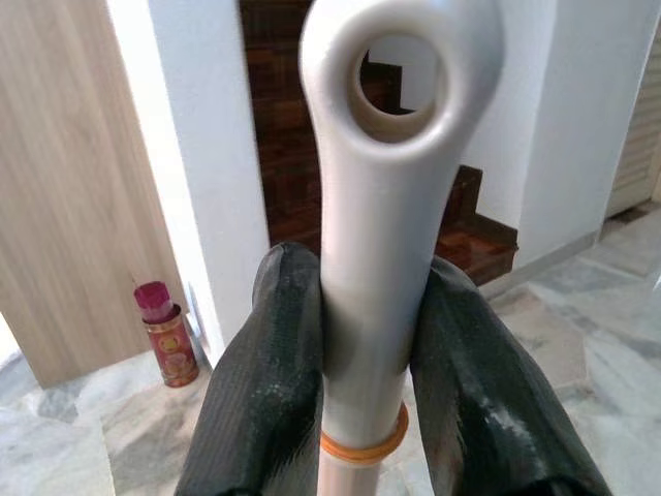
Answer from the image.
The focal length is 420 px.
The true width of the pink cap is 6.9 cm.
The pink cap is at a depth of 100.3 cm.
